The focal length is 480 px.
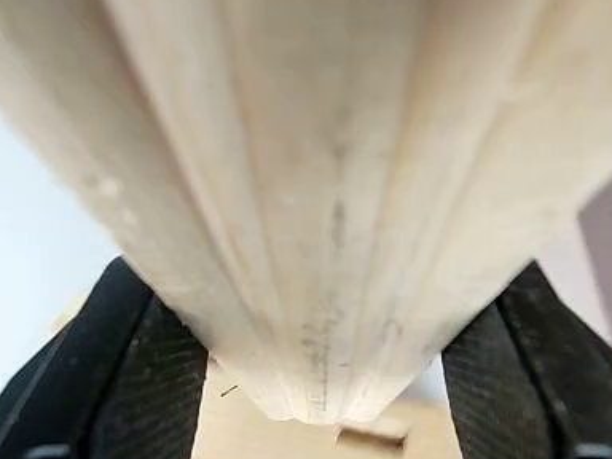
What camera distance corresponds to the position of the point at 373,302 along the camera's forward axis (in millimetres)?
61

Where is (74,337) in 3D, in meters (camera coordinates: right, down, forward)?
(-0.030, 0.014, 0.063)

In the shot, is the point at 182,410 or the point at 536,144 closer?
the point at 536,144

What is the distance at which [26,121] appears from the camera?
0.04m

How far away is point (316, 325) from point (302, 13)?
4.4 centimetres

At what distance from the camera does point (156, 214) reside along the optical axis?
0.05m

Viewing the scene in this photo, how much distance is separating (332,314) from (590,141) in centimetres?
3.6

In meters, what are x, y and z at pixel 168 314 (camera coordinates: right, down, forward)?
(-0.019, 0.012, 0.069)

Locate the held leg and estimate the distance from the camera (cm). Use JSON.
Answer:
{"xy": [294, 75], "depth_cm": 3.5}

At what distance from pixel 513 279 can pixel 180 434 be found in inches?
2.16

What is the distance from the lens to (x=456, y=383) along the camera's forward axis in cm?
7.9

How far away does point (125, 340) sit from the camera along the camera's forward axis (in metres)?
0.06

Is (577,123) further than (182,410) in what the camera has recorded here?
No

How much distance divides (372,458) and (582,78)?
0.855 ft

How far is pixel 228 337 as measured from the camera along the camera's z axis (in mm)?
74

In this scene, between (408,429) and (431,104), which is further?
(408,429)

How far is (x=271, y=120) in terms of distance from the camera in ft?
0.12

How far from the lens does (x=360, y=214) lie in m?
0.05
